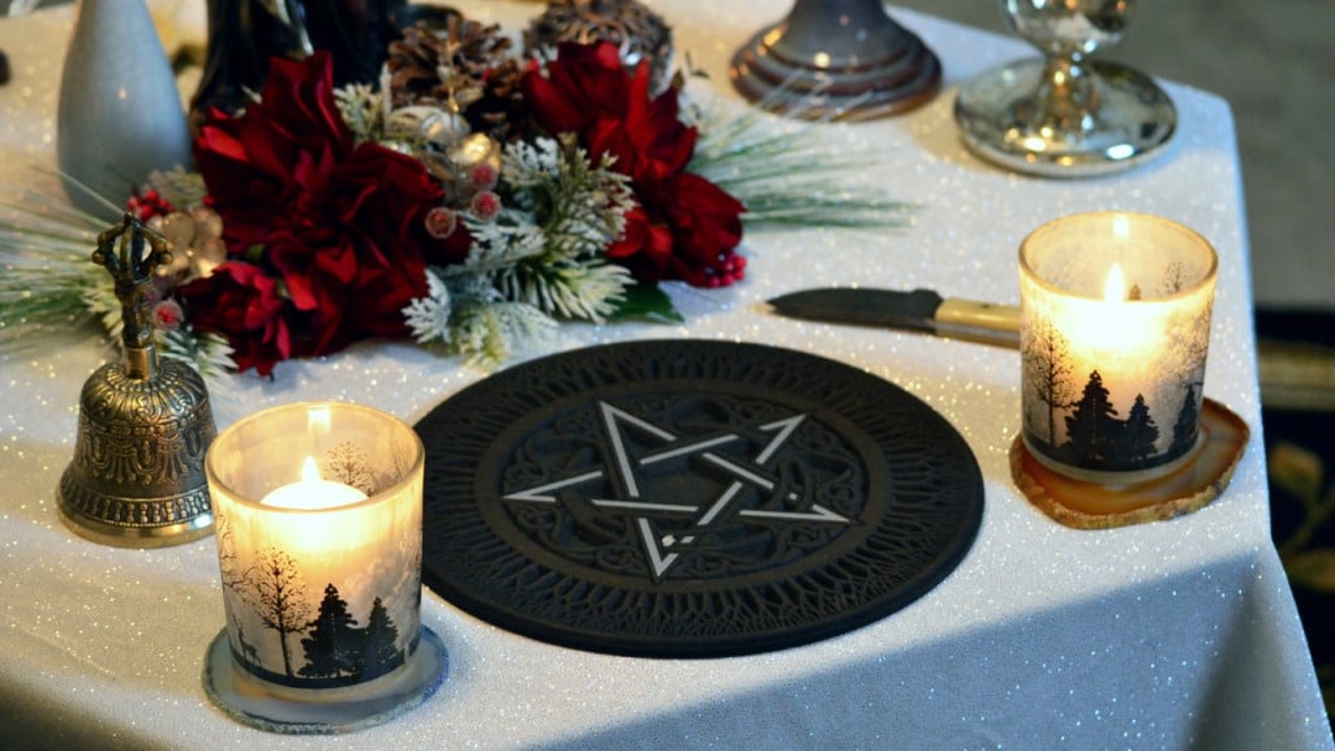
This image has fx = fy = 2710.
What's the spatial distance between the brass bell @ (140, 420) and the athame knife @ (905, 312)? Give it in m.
0.39 metres
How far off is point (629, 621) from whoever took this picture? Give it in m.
1.10 metres
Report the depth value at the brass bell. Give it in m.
1.15 metres
